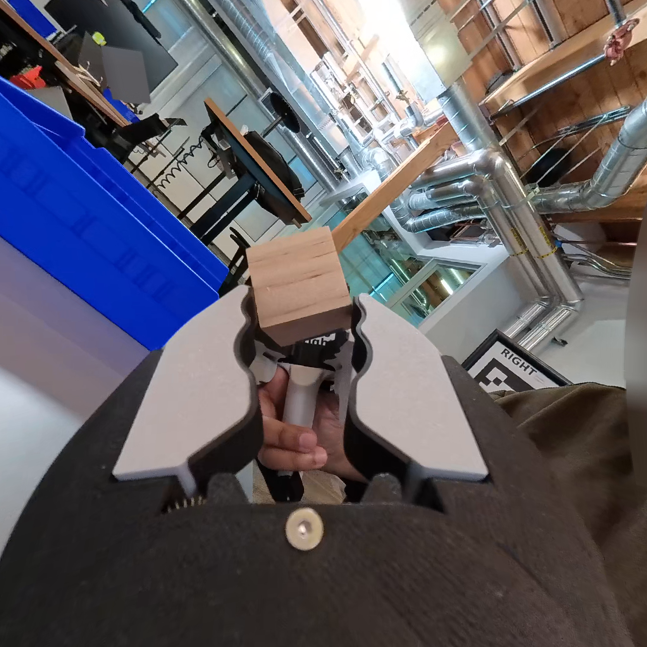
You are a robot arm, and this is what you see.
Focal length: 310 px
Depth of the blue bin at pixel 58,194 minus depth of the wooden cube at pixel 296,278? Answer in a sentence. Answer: From the viewpoint, the blue bin at pixel 58,194 is farther than the wooden cube at pixel 296,278 by approximately 139 mm.
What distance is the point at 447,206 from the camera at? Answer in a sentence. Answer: The image puts the point at 447,206 at a depth of 3584 mm.
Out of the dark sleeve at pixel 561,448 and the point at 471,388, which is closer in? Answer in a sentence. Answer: The nearer to the camera, of the dark sleeve at pixel 561,448 and the point at 471,388, is the point at 471,388.
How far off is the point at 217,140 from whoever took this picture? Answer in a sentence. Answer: In this image, the depth of the point at 217,140 is roughly 1905 mm.
